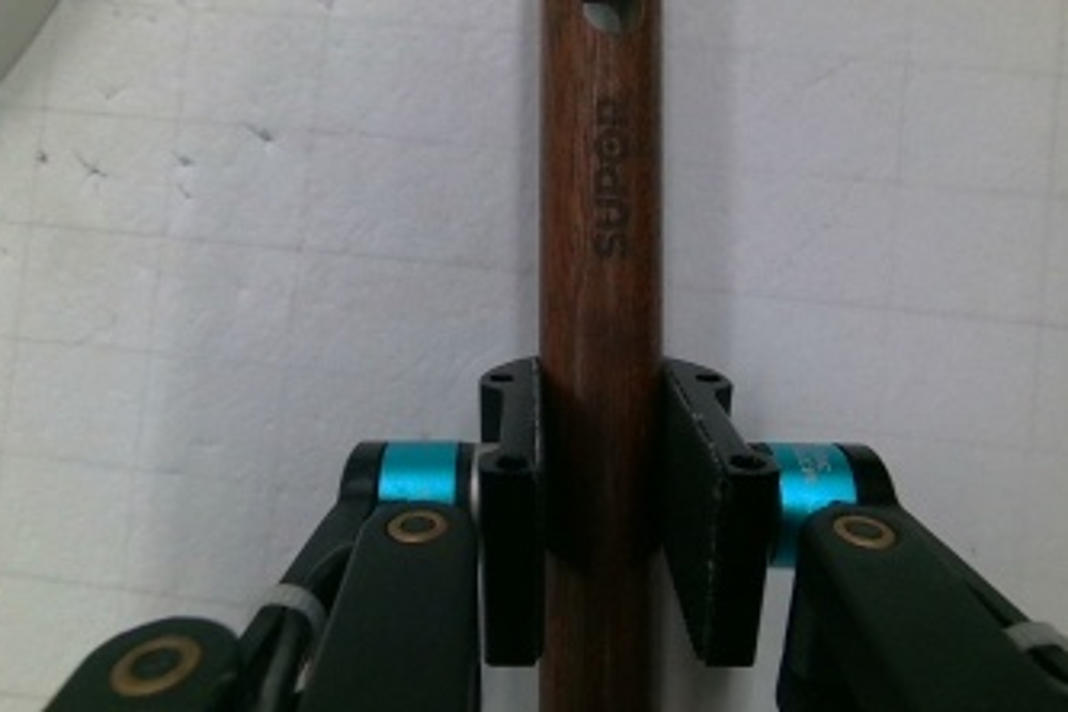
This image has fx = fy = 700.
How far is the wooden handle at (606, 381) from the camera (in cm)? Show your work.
True span ~ 1.5 cm
Edge pixels: (543, 381), (659, 381)
Apparent span = 659 - 543 = 116 px
Depth = focal length * true span / apparent span = 700 * 1.5 / 116 = 9.1 cm
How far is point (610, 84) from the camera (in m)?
0.087
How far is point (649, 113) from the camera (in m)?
0.089
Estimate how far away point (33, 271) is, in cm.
12.0
